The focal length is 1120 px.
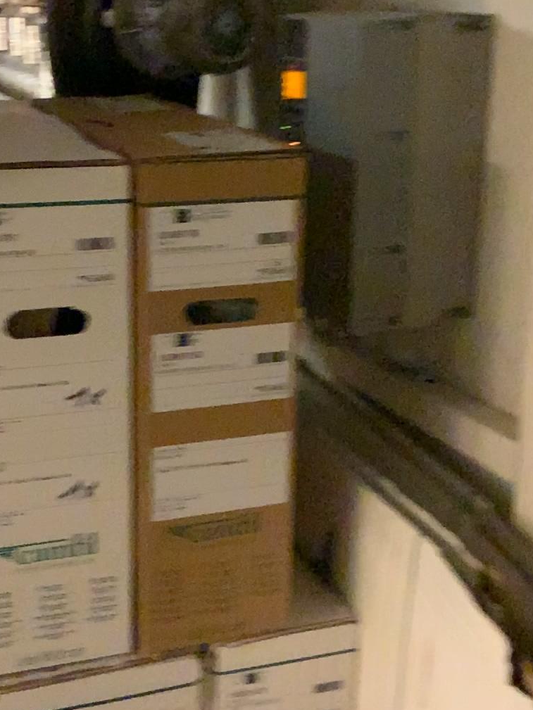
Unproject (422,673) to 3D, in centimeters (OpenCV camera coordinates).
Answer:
(18, 36, 130)

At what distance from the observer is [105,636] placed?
4.58 ft

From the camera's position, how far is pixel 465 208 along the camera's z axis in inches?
58.9

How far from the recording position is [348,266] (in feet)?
5.09

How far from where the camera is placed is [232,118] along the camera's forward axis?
174cm

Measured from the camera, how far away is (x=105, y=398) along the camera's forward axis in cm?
130

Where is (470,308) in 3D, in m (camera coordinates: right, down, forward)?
(0.28, -0.06, 1.56)

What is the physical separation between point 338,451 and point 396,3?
667 millimetres

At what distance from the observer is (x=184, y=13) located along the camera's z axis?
1699 mm

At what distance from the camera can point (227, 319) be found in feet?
4.32

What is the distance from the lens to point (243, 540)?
4.65 feet

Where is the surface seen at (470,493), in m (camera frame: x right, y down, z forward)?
(0.28, 0.19, 1.56)

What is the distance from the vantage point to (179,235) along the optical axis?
49.5 inches
